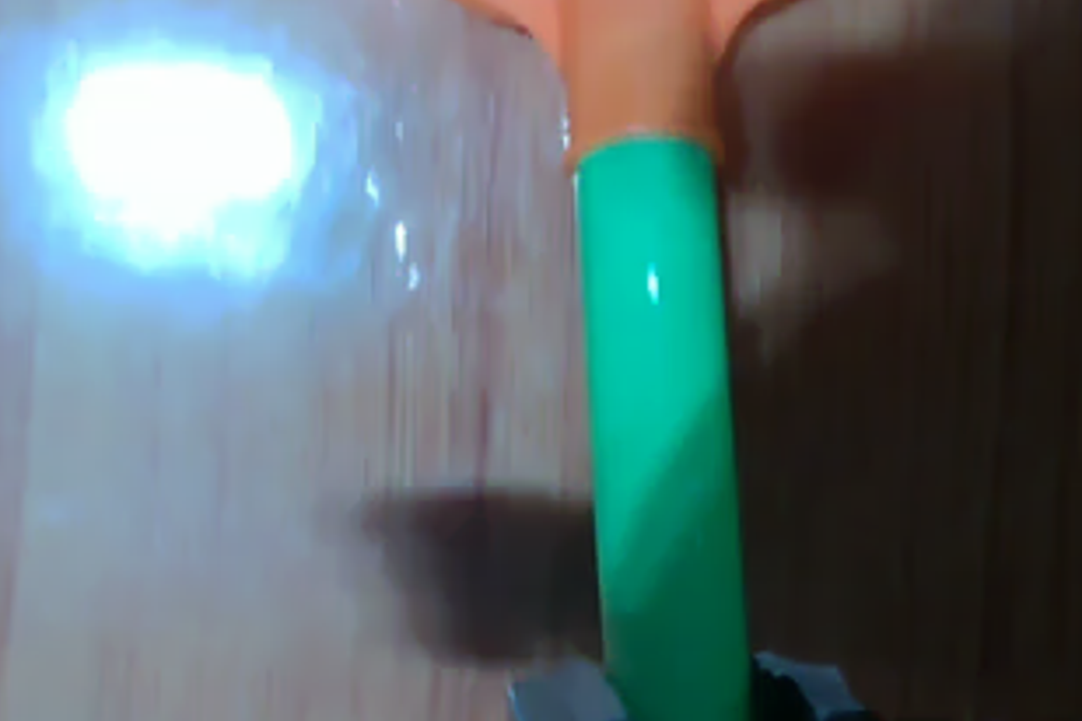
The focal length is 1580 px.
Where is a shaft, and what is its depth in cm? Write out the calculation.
Pixel: (663, 432)
Edges: (594, 482), (734, 472)
Apparent size = sqrt((734 - 594)**2 + (482 - 472)**2) = 140 px
Actual size ~ 1.6 cm
Depth = focal length * actual size / apparent size = 1580 * 1.6 / 140 = 18.1 cm
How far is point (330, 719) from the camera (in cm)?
28.8
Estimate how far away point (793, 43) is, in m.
0.27
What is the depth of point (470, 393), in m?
0.28
